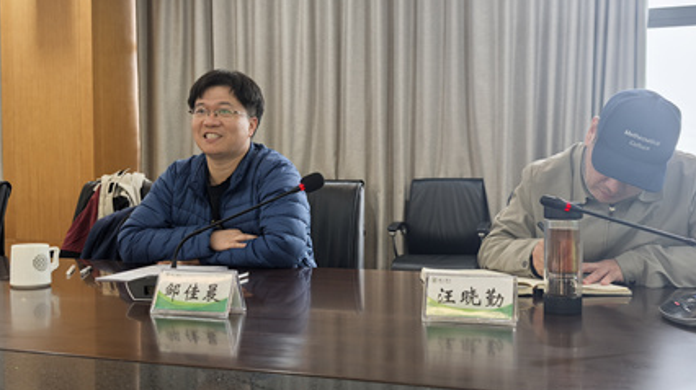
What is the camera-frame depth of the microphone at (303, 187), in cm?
150.3
